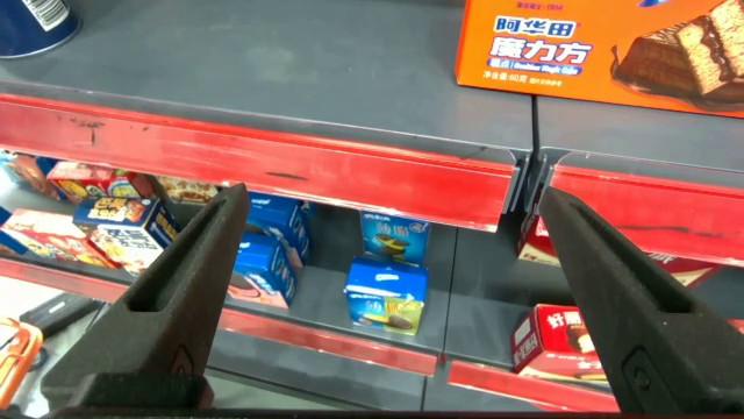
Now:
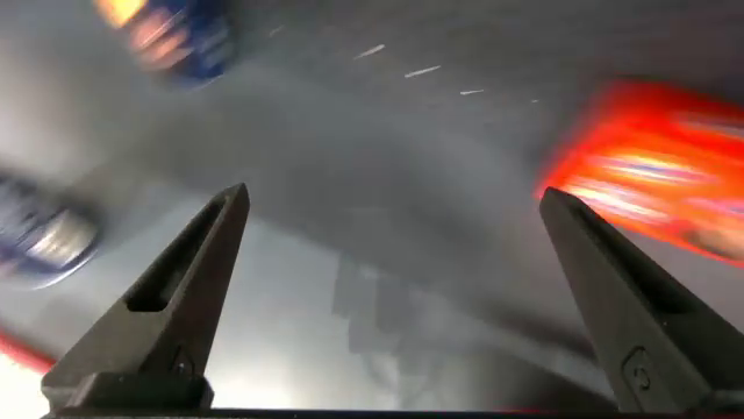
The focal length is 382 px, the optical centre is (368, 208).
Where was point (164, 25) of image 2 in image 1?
out of view
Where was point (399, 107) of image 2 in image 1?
out of view
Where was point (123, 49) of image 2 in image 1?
out of view
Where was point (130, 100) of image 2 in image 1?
out of view
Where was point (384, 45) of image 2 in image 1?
out of view
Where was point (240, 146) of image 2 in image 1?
out of view
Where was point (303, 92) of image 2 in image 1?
out of view
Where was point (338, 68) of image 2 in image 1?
out of view
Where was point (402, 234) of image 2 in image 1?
out of view
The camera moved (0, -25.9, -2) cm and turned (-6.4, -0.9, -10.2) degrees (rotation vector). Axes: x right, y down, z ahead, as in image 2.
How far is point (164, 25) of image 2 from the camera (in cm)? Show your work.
Match in image 1: out of view, so can't triangulate
Estimated depth ≈ 31.4 cm
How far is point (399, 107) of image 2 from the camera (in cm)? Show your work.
Match in image 1: out of view, so can't triangulate
Estimated depth ≈ 34.6 cm
